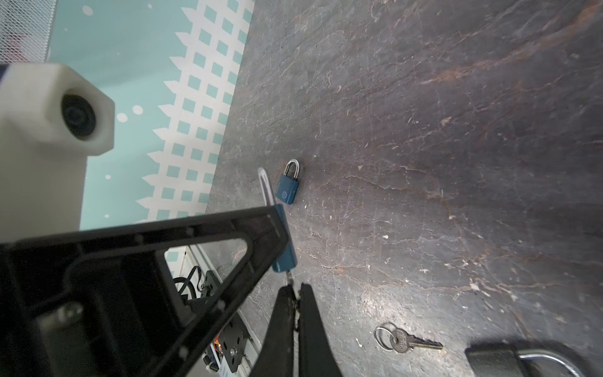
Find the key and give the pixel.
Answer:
(289, 278)

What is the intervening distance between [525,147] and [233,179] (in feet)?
1.525

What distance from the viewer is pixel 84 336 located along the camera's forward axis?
0.208ft

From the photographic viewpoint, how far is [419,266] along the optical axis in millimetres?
184

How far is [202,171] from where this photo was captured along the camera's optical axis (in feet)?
2.137

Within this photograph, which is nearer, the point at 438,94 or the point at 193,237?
the point at 193,237

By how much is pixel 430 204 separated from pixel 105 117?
23.4cm

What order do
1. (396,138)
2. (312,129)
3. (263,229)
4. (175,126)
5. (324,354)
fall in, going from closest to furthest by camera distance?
(324,354), (263,229), (396,138), (312,129), (175,126)

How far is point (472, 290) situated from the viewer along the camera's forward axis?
0.156m

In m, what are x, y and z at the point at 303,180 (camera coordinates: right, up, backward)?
(0.010, 0.001, -0.313)

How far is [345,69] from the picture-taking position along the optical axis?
286 mm

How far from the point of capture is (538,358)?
12.9cm

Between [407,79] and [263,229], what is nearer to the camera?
[263,229]

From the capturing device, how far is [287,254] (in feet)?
0.277

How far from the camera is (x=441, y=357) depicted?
0.535 ft

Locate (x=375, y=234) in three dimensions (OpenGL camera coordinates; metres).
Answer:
(0.082, -0.052, -0.217)

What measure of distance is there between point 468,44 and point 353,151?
134 millimetres

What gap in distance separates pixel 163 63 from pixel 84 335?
2.105 ft
